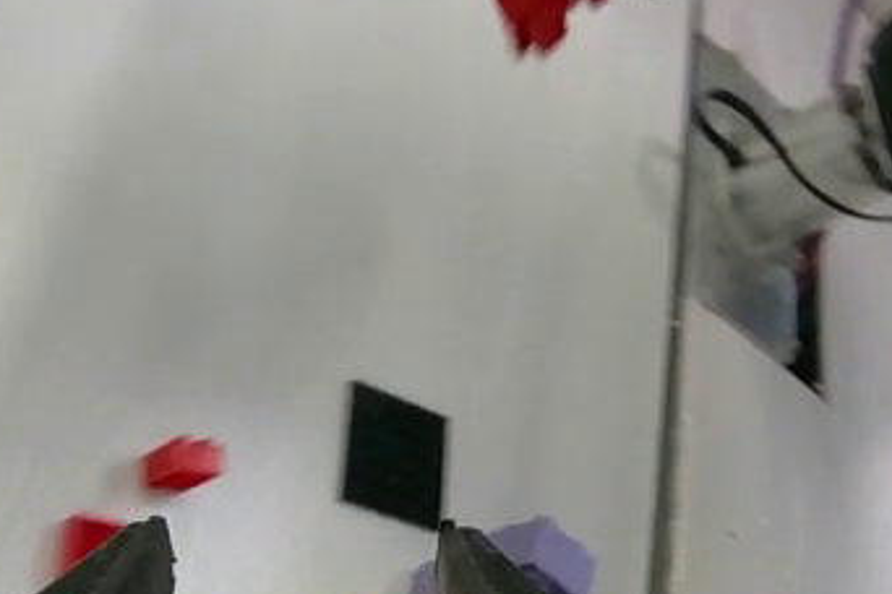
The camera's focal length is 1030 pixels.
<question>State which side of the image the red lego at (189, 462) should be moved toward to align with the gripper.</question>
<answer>right</answer>
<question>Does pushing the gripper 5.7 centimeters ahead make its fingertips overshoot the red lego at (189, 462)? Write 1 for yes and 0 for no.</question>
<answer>0</answer>
